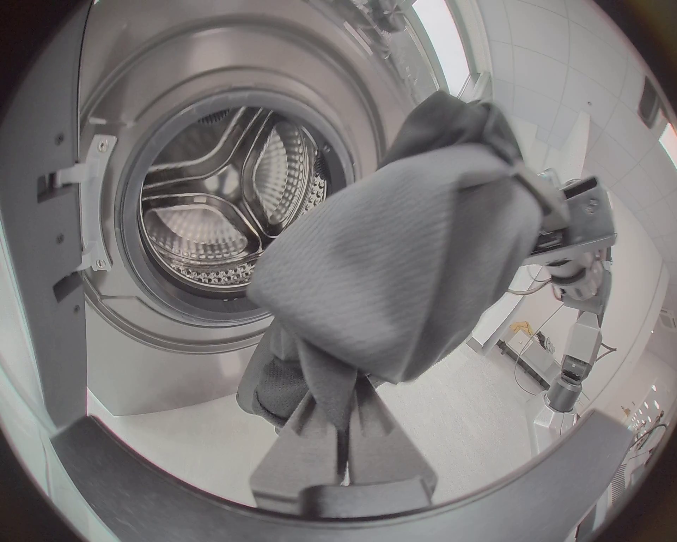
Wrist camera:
Give the depth of the point at (232,206) relative to the camera. Tell me briefly. Roughly 422 mm.
Which has more distance from the camera: the point at (177,288) or the point at (409,400)? Tell me briefly. I'd go with the point at (409,400).
Say the depth of the point at (270,138). Tell me briefly. Roughly 387 mm from the viewpoint.
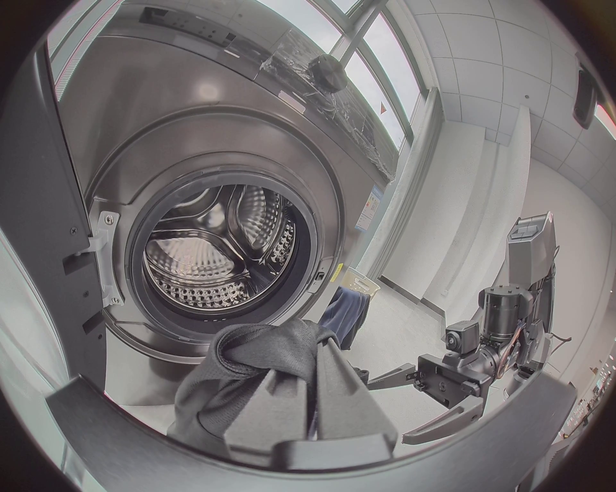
Give the depth of the point at (415,320) relative to the camera. Tell me briefly. Roughly 1510 mm.
Which has more distance from the camera: the point at (418,289) or the point at (296,180)? Tell me briefly. I'd go with the point at (418,289).
Say the depth of the point at (162,291). Tell me briefly. Roughly 241 mm from the viewpoint.
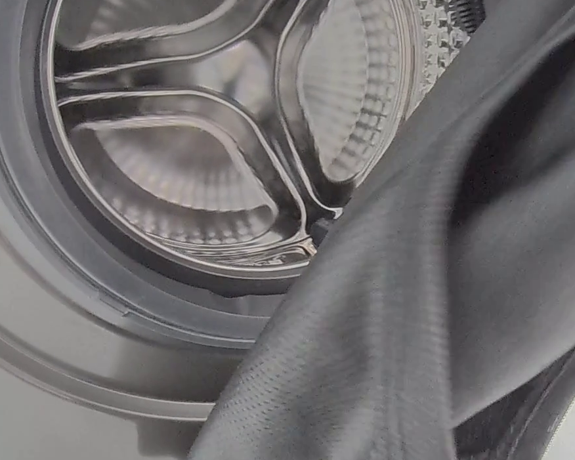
Give the depth of the point at (86,67) relative to the camera. Tell me briefly. Roughly 373 mm.
Which has more distance from the camera: the point at (75,268) or the point at (291,89)? Tell me briefly. I'd go with the point at (291,89).
Say the depth of the point at (142,384). Tell me briefly. Roughly 202 mm from the viewpoint.
